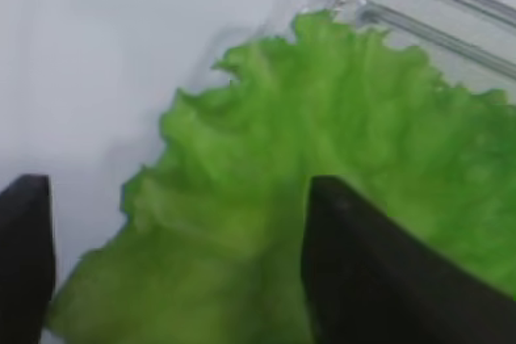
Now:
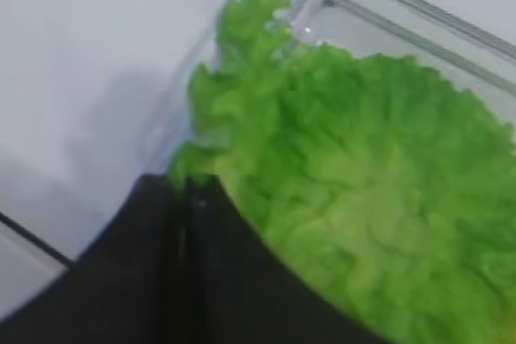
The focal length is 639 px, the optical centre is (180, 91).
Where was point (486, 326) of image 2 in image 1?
out of view
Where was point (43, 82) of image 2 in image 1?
out of view
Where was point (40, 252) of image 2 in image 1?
out of view
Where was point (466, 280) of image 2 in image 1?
out of view
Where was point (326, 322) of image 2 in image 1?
on the gripper
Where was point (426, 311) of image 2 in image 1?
out of view
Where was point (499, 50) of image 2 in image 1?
out of view
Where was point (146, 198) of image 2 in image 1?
on the gripper
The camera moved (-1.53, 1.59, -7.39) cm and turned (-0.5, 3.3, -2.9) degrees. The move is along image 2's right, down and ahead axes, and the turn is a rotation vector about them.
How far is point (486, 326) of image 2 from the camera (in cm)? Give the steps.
In image 1: out of view, so can't triangulate
Estimated depth ≈ 20.4 cm
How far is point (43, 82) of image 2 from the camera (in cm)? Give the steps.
In image 1: out of view, so can't triangulate
Estimated depth ≈ 29.0 cm
